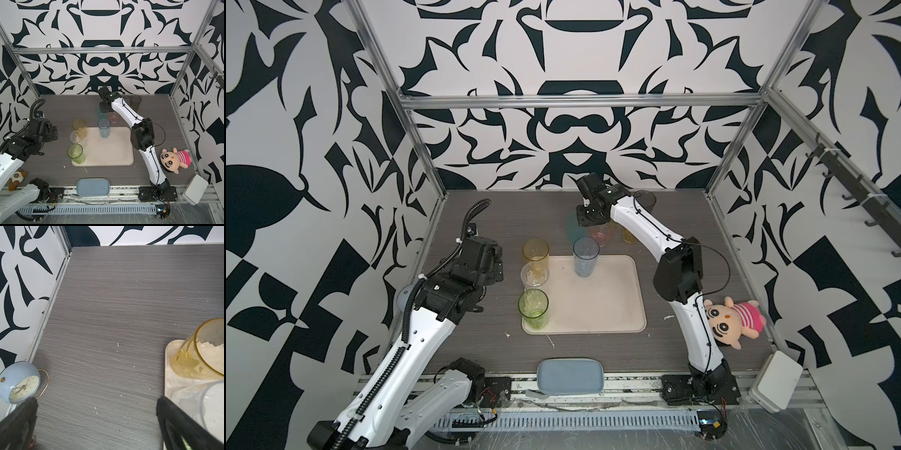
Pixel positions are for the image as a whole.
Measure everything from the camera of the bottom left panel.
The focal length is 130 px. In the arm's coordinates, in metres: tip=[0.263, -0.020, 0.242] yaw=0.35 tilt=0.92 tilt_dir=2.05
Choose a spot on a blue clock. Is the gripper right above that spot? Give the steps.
Blue clock: at (18, 382)
Going straight down, the gripper lands at: (109, 400)
Error right in the picture ~ -0.188 m
Error up in the picture ~ 0.033 m
Picture right, in the arm's axes = (cos(yaw), sin(yaw)) = (cos(0.35), sin(0.35)) = (0.939, 0.343)
Picture up, in the arm's axes = (-sin(yaw), cos(yaw)) = (-0.343, 0.939)
Move = error right * picture right + error up * picture up = -0.188 * (0.939, 0.343) + 0.033 * (-0.343, 0.939) = (-0.188, -0.033) m
Goal = tip + move = (0.263, -0.020) + (-0.188, -0.033) = (0.075, -0.053) m
Length of the move = sqrt((-0.188)**2 + (-0.033)**2) = 0.191 m
Lined up (within 0.02 m)? 0.191 >= 0.02, so no
